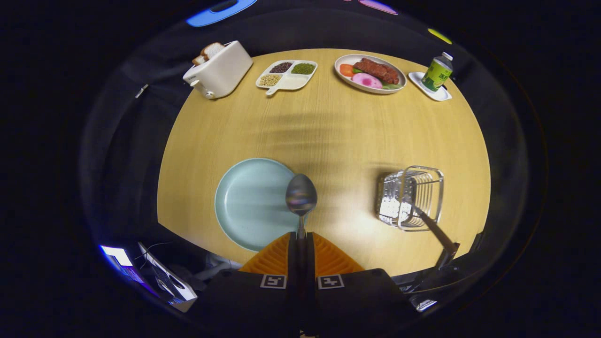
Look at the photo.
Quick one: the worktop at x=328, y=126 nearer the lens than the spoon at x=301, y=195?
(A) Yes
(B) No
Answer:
B
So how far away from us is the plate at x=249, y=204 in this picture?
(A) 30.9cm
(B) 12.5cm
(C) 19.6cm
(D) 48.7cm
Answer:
A
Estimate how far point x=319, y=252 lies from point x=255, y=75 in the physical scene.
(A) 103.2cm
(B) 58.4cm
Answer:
B
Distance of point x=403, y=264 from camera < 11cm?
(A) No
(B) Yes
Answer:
A
